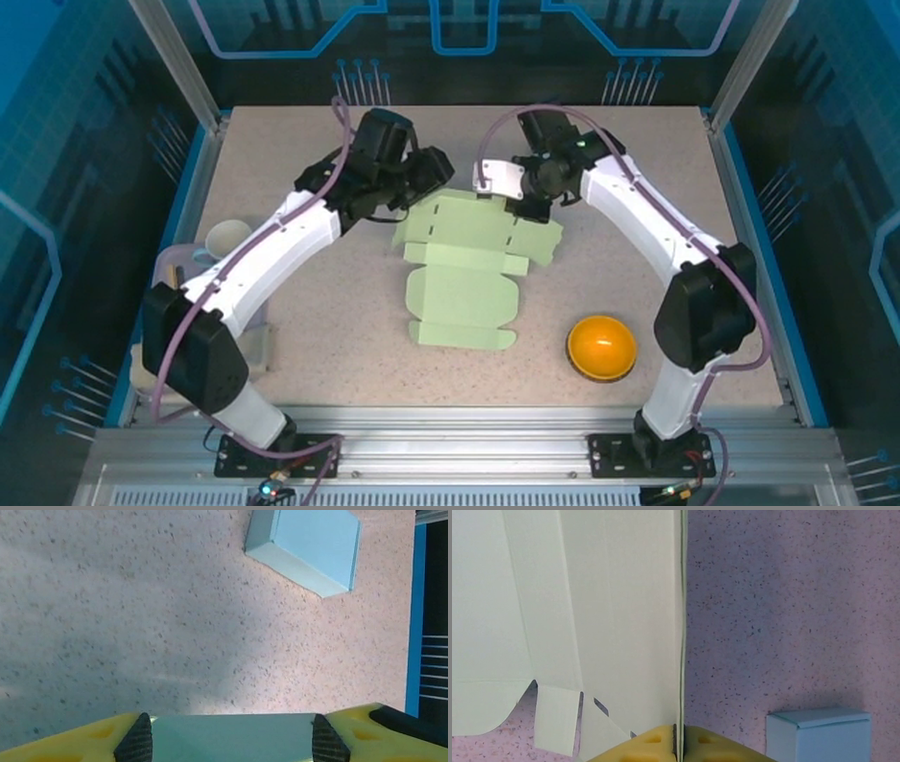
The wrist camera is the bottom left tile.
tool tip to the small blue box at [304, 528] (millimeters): 355
